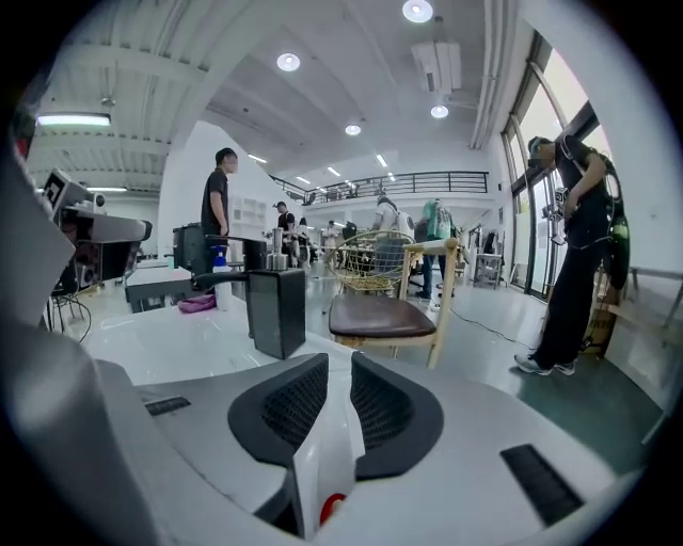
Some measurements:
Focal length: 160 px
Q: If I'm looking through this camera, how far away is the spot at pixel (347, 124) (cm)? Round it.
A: around 457 cm
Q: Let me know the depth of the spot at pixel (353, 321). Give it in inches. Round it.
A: around 19 in
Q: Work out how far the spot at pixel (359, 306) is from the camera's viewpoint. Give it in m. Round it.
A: around 0.64 m
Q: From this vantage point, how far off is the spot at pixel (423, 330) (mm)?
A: around 440 mm
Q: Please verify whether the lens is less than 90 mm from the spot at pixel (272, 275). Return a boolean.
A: false
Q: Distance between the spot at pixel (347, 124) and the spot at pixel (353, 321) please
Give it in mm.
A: around 6772 mm
